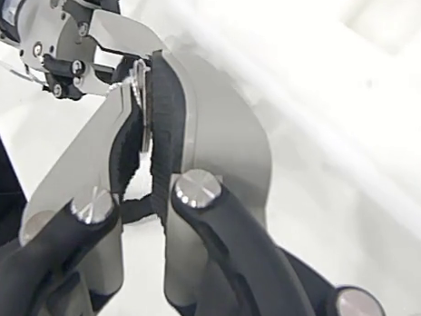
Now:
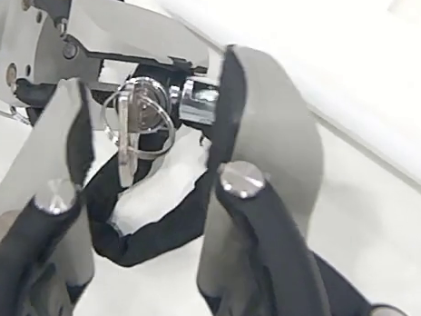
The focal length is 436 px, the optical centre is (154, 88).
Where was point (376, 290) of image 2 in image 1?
[323, 261]
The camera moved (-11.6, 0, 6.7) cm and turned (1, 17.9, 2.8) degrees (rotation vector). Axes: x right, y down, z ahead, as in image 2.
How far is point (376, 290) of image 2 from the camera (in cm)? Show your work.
Match in image 1: (323, 261)
Lens distortion: too large to triangulate
Estimated depth ≈ 27.4 cm
